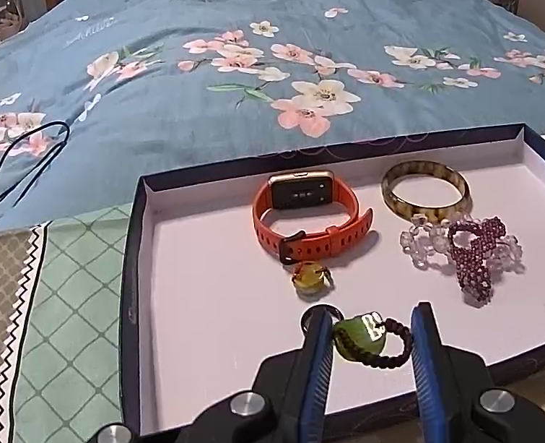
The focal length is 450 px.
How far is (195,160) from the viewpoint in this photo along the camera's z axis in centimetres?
48.2

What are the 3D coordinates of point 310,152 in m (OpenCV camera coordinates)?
(0.025, -0.048, 0.303)

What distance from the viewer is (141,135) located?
1.651 feet

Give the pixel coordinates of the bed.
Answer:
(235,29)

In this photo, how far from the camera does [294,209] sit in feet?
0.980

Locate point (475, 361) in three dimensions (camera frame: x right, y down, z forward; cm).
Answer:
(4.5, 3.3, 9.1)

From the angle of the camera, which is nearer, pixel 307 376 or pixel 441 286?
pixel 307 376

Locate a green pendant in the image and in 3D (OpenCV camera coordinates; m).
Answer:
(358, 337), at (0.023, 0.033, 0.122)

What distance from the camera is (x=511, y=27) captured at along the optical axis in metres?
0.945

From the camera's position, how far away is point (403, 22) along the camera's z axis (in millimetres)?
985

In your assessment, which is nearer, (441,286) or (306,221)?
(441,286)

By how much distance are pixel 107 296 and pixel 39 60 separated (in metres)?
0.943

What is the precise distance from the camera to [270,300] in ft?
0.792

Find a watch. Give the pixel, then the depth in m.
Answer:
[311, 217], 0.291 m

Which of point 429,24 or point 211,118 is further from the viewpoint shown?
point 429,24

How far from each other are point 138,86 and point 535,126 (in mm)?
564

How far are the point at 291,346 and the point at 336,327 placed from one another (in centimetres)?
9.9

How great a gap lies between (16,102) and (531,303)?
981mm

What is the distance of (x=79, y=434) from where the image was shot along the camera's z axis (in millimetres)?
185

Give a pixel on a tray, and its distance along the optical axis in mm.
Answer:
[138,260], 248 mm

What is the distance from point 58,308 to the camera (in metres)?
0.251
